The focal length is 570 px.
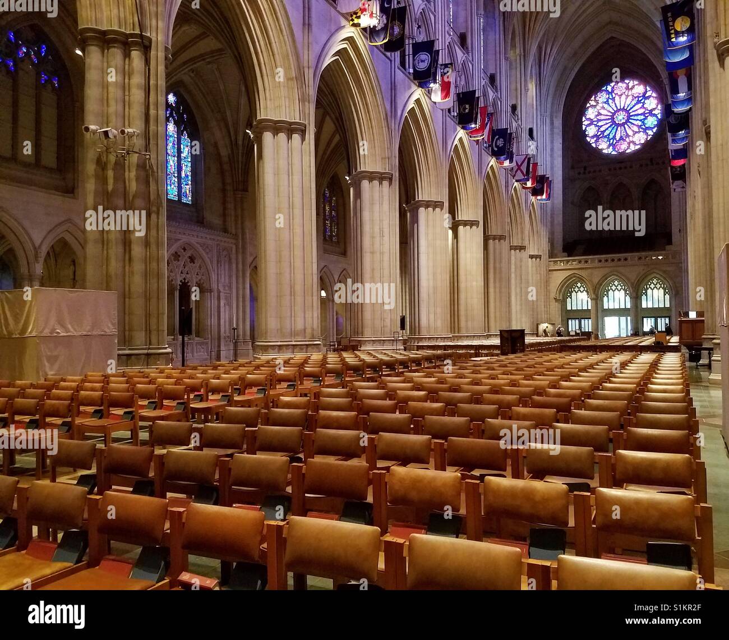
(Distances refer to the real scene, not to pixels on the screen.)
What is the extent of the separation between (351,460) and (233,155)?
25.7 m

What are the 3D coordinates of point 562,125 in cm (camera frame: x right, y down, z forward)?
(1622, -1592, 4647)

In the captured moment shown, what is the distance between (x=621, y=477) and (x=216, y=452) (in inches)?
122

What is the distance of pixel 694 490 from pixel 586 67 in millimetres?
50095

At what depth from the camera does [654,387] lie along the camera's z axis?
704 centimetres

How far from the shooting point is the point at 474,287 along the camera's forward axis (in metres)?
31.0

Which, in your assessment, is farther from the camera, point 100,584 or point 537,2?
point 537,2

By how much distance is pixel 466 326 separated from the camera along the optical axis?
30.5 m

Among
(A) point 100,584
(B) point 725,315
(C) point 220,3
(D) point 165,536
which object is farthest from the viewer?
(C) point 220,3

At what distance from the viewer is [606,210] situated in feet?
148

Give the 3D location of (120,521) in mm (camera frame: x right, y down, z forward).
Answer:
(-1278, 1056, 2971)

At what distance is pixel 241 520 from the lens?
2.74 meters

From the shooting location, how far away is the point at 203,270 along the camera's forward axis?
2622 cm

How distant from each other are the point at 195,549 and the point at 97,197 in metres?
10.8

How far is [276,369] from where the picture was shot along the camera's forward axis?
1049 cm

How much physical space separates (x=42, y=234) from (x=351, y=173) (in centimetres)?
1093

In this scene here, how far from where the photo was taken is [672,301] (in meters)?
40.9

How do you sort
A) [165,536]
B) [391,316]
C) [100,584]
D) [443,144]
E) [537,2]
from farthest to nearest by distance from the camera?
1. [537,2]
2. [443,144]
3. [391,316]
4. [165,536]
5. [100,584]

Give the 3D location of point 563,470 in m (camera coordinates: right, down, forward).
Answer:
(1.40, 1.06, 3.98)

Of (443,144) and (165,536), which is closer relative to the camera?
(165,536)

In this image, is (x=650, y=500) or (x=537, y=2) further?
(x=537, y=2)

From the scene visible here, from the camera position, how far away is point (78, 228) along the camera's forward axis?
19797 millimetres

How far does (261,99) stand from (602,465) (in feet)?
50.0
